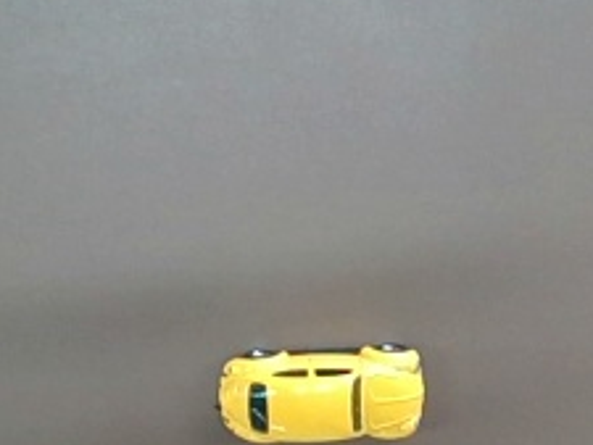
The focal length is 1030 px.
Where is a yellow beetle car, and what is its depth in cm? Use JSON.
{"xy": [320, 396], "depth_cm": 51.1}
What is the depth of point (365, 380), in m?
0.517
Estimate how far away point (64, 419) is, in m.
0.544
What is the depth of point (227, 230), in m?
0.529
